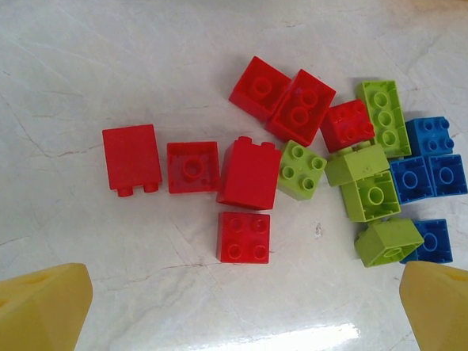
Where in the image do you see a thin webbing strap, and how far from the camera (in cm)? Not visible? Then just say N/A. N/A
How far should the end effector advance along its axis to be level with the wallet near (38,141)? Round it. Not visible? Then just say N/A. N/A
